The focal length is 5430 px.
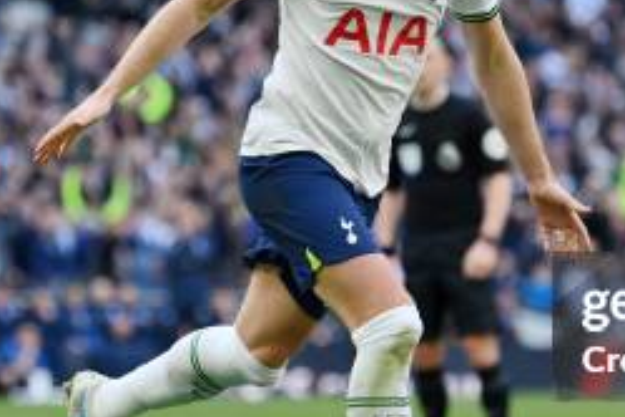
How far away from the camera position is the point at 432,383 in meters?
31.4

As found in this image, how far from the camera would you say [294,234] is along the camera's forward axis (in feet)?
55.6

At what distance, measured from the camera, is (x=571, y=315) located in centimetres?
5900

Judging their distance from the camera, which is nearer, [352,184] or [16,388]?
[352,184]

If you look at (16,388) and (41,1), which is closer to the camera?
(16,388)

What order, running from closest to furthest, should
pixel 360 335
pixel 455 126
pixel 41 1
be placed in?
pixel 360 335 < pixel 455 126 < pixel 41 1

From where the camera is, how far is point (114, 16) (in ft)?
232

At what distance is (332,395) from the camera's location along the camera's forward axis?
61249 mm

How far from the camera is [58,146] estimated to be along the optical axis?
16157 mm

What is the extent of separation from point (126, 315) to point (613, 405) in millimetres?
5462

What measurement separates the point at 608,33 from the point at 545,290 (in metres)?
12.8

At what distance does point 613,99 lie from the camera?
72.1m

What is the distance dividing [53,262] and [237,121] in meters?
7.56

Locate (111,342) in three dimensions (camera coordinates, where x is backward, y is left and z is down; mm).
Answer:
(-58568, 2163, 1447)

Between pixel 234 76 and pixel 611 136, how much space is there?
5709 millimetres

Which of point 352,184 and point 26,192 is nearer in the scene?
point 352,184

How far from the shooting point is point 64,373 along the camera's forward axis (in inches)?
2315

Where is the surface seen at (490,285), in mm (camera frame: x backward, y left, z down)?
(-32023, -1051, 452)

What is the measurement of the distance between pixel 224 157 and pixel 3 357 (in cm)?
633

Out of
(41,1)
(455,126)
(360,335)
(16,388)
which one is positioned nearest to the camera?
(360,335)

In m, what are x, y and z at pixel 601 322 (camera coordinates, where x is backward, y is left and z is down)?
(-53.03, -2.82, 1.12)

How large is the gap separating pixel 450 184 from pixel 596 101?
39.2 m

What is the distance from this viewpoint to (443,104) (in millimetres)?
32237
